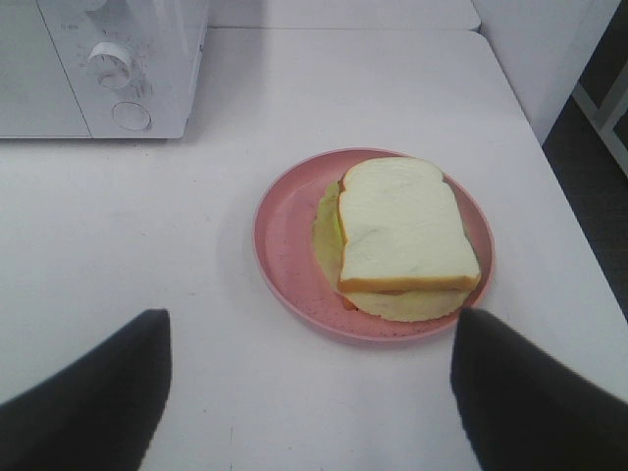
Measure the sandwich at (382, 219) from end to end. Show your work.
Actual size ~ 15.1 cm
Opposite edges: (362, 163), (418, 320)
Size in pixels = sqrt((418 - 362)**2 + (320 - 163)**2) = 167 px
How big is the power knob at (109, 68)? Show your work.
Actual size ~ 3.9 cm
Opposite edges: (108, 87), (112, 42)
Size in pixels = sqrt((112 - 108)**2 + (87 - 42)**2) = 45 px
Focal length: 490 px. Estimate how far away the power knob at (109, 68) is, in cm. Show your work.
Depth = focal length * actual size / size in pixels = 490 * 3.9 / 45 = 42.5 cm
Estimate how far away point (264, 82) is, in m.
0.603
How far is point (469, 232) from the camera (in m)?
0.450
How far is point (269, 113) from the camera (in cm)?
56.7
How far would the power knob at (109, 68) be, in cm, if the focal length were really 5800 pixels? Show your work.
Depth = focal length * actual size / size in pixels = 5800 * 3.9 / 45 = 502.7 cm
